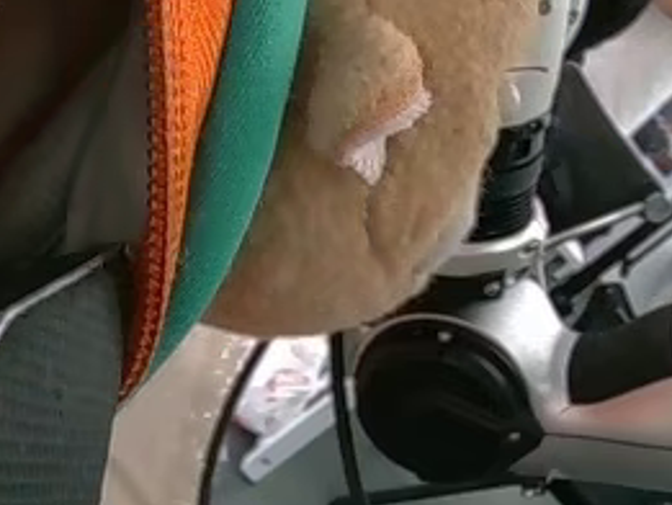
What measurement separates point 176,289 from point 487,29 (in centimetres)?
6.1

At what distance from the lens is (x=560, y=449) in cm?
34.6

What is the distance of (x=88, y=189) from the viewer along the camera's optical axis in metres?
0.101

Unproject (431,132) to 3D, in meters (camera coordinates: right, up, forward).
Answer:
(0.013, 0.016, 0.137)

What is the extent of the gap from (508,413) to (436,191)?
21.3 cm

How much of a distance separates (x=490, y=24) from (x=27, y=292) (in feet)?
0.266

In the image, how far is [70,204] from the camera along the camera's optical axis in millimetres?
102

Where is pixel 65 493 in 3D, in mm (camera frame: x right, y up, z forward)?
(-22, -19, 84)

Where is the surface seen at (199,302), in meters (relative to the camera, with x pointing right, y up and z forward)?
(-0.014, -0.005, 0.107)

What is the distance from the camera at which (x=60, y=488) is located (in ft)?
0.270

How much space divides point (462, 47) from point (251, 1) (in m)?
0.043

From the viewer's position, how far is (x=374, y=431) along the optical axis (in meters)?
0.364

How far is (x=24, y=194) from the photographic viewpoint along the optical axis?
0.326 feet

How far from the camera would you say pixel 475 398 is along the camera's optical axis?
34.4 centimetres

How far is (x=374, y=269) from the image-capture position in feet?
0.470

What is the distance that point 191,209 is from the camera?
0.330ft
